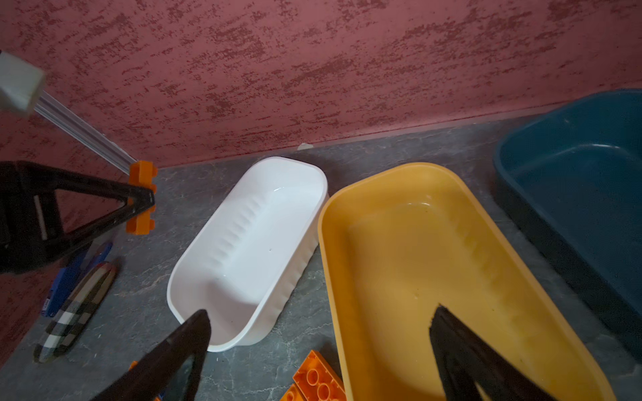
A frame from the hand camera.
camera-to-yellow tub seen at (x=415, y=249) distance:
27 centimeters
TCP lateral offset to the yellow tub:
Right: 12 centimeters
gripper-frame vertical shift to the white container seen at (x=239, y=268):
Down: 17 centimeters
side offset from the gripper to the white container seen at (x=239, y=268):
Left: 12 centimeters
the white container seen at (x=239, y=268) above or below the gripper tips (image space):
Above
